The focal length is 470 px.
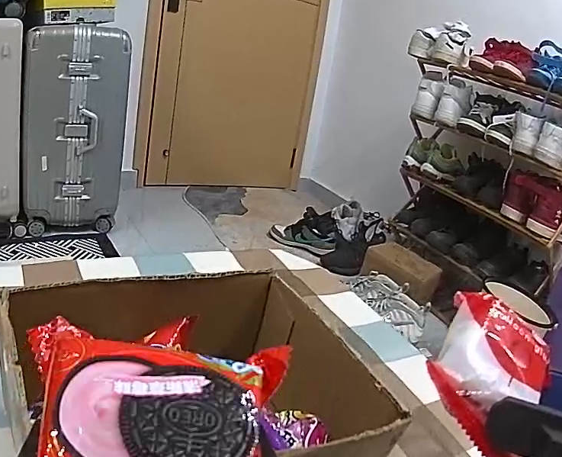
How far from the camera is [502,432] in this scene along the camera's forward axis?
0.166 m

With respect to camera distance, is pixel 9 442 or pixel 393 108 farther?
pixel 393 108

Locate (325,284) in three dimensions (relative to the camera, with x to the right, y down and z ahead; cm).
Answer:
(7.6, 8.9, 77.6)

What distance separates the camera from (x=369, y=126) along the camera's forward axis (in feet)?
10.582

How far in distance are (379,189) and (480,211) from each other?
120.5 centimetres

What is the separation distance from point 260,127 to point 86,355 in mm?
3540

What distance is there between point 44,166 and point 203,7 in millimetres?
1766

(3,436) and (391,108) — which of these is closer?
(3,436)

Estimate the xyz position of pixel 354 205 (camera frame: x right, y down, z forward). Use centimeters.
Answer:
(46.7, -15.2, 296.3)

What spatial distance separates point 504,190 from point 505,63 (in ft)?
1.771

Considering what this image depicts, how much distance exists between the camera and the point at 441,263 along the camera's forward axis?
2.173 metres

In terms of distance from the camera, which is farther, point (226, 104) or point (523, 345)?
point (226, 104)

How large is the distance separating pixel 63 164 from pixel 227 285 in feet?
5.649

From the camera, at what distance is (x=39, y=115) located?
1741 millimetres

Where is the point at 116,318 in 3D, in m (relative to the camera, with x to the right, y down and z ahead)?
(-0.137, 0.074, 0.370)

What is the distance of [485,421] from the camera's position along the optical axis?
0.563 feet

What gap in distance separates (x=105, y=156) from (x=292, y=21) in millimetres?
2034

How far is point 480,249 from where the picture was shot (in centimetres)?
206.1

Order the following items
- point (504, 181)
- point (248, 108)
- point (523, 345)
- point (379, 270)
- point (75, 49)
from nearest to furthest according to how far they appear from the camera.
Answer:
point (523, 345) → point (75, 49) → point (504, 181) → point (379, 270) → point (248, 108)

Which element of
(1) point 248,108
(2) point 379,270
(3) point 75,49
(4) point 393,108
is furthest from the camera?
(1) point 248,108

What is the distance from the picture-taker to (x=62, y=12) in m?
1.808

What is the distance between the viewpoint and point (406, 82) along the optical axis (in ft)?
9.433

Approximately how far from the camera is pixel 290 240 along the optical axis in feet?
8.854
